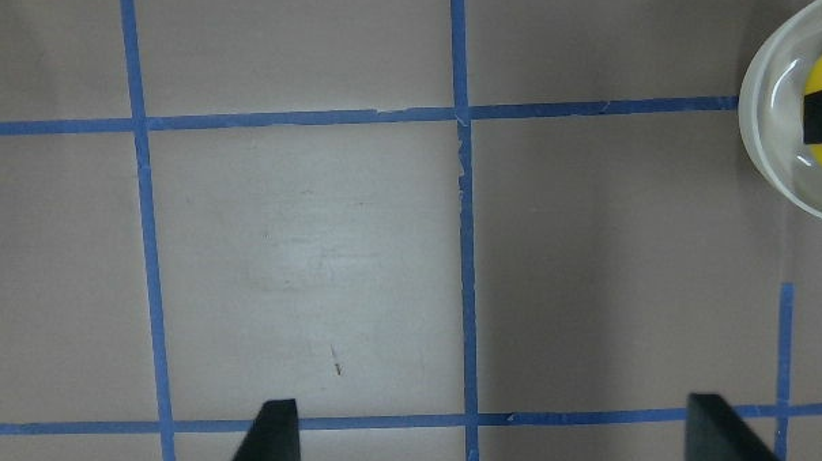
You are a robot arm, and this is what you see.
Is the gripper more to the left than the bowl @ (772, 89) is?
Yes.
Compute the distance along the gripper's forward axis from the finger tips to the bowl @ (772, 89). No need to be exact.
30 centimeters.
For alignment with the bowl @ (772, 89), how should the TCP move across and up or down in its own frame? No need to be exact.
Right by 22 centimeters; up by 9 centimeters.
